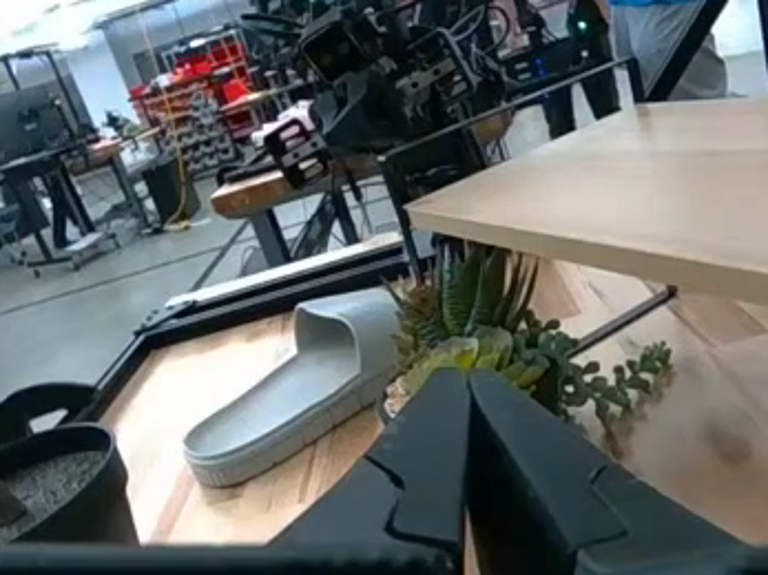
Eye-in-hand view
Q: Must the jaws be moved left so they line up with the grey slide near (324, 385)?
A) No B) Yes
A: B
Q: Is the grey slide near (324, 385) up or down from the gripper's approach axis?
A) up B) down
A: B
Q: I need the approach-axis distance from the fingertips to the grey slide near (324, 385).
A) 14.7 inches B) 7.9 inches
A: A
